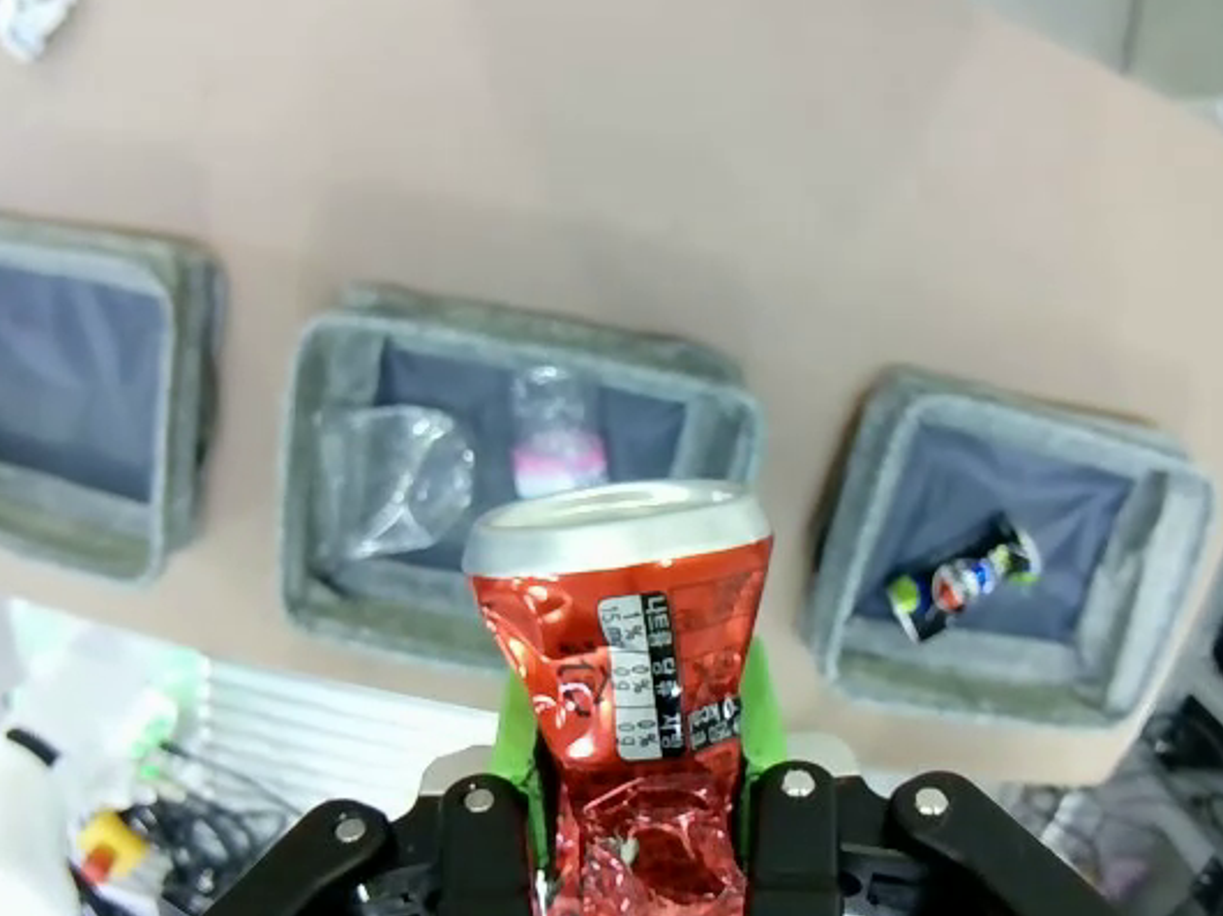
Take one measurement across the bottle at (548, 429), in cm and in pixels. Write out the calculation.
Actual span ≈ 5.1 cm
Opposite edges: (515, 434), (595, 423)
Span in pixels = sqrt((595 - 515)^2 + (434 - 423)^2) = 81 px
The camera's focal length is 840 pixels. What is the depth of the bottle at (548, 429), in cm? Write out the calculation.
Distance = focal length * actual span / span in pixels = 840 * 5.1 / 81 = 52.9 cm
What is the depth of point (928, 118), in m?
0.503
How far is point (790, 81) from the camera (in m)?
0.494
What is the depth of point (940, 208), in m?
0.525
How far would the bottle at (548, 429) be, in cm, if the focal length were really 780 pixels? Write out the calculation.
Distance = focal length * actual span / span in pixels = 780 * 5.1 / 81 = 49.1 cm
